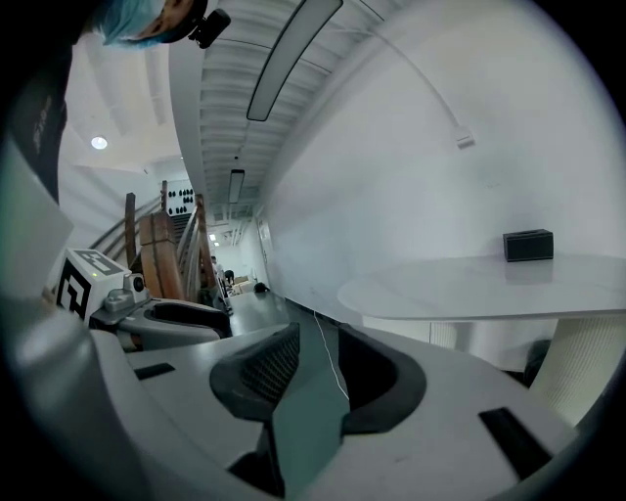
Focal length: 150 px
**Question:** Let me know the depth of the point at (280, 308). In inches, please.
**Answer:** 100.5

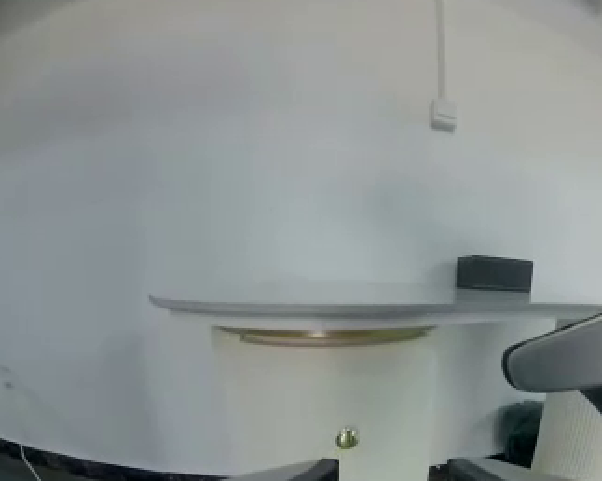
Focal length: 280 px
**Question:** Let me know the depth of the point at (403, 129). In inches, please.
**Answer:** 34.2

